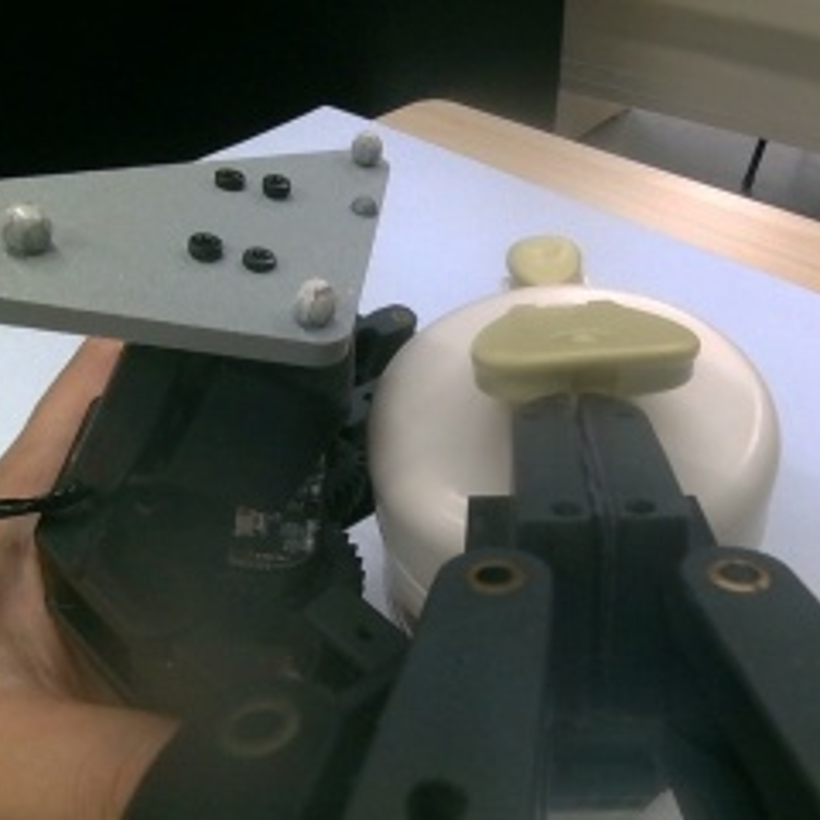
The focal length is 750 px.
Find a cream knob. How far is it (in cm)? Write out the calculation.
Location: (582, 346)
Edges: (472, 359), (697, 340)
Size in the image = √((697 − 472)² + (359 − 340)²) = 226 px
Physical size ≈ 3.1 cm
Distance from the camera = focal length × physical size / size in the image = 750 × 3.1 / 226 = 10.3 cm
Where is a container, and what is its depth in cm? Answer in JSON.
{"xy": [469, 411], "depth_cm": 11.8}
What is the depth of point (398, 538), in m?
0.128
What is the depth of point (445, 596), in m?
0.065
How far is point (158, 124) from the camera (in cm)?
77.6
